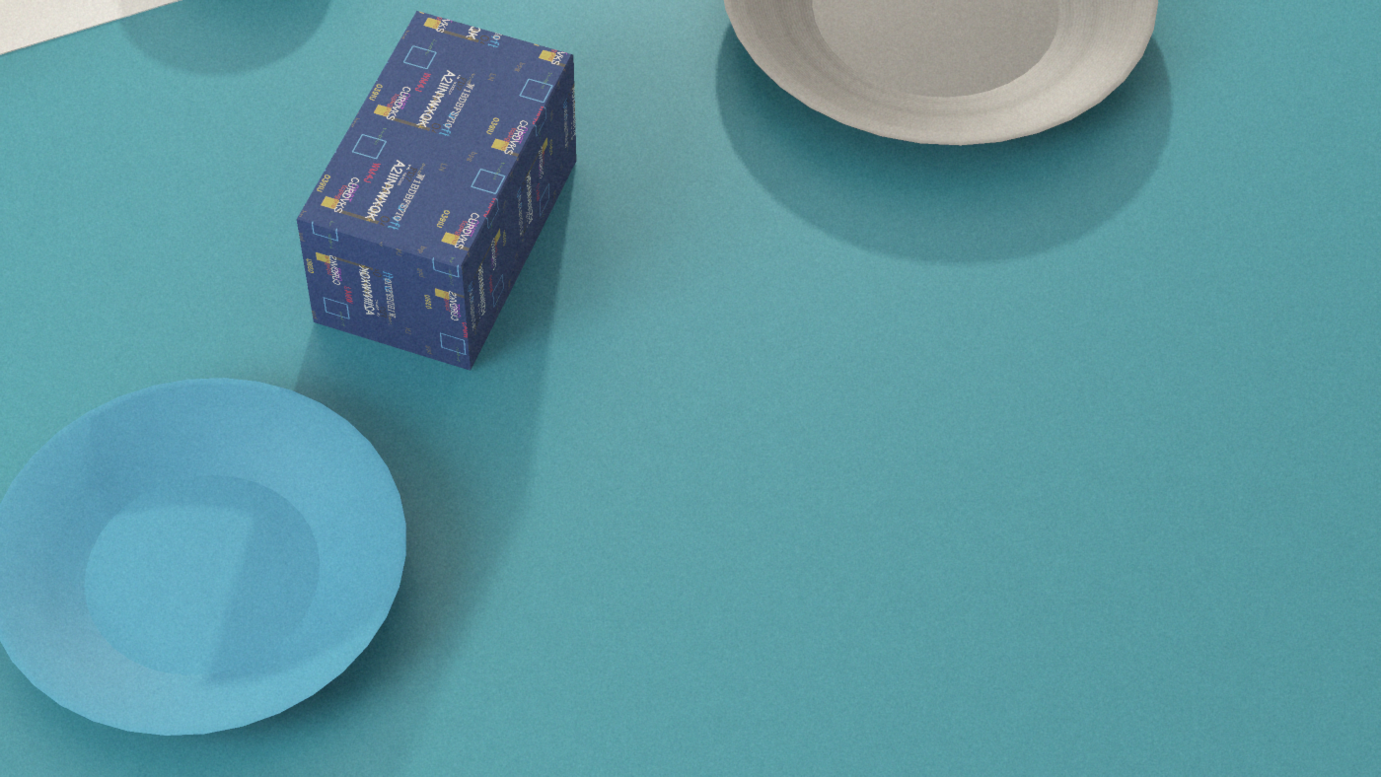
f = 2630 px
<question>How far from the camera would you say pixel <1219, 428> is?</question>
<answer>approx. 1131 mm</answer>
<question>From the plate at <197, 556>, how far is the box at <440, 189>?</question>
<answer>approx. 182 mm</answer>
<question>Looking at this photo, what's the depth of pixel <210, 627>?</question>
<answer>approx. 1061 mm</answer>
<question>From the camera's point of view, how much farther is pixel <942, 12> than pixel <342, 684>?</question>
<answer>approx. 212 mm</answer>
<question>For this photo, is pixel <94, 620> or pixel <722, 30> closer to the camera?</question>
<answer>pixel <94, 620></answer>
<question>Tell me the distance from the camera to the plate at <197, 556>.</question>
<answer>approx. 1080 mm</answer>
